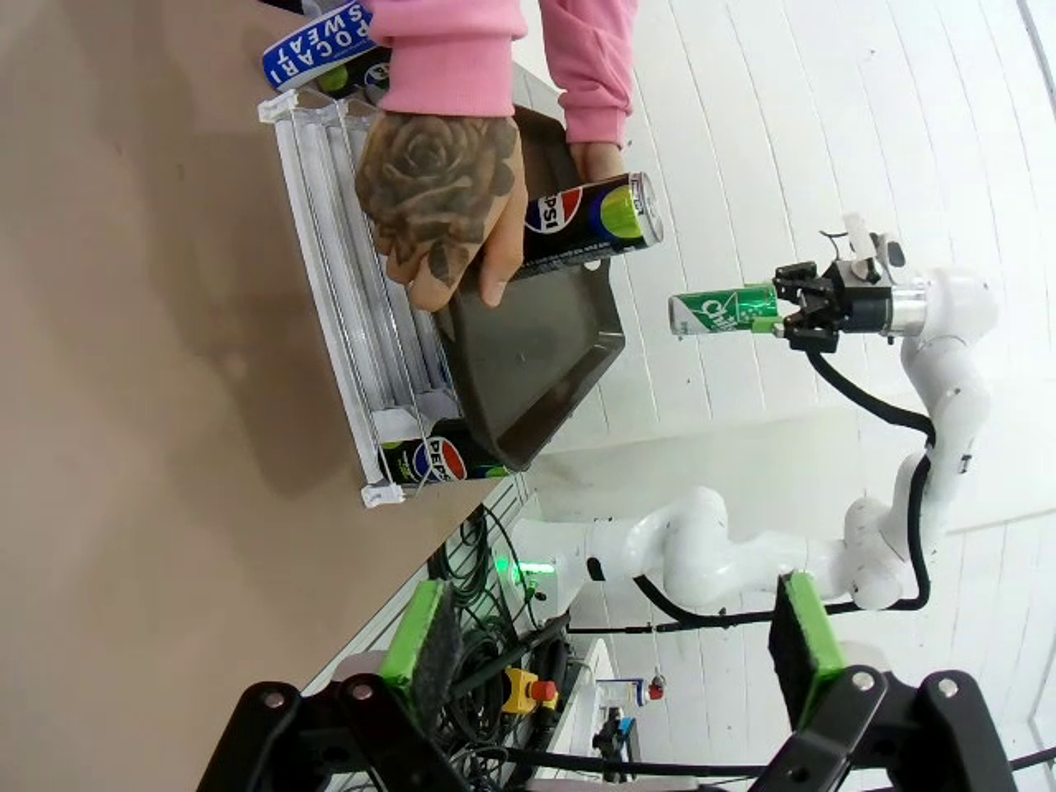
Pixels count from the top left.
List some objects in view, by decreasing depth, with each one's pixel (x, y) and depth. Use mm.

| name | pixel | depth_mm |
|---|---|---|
| blue white can | [622, 693] | 1184 |
| white wire rack | [386, 355] | 576 |
| blue white can | [317, 47] | 427 |

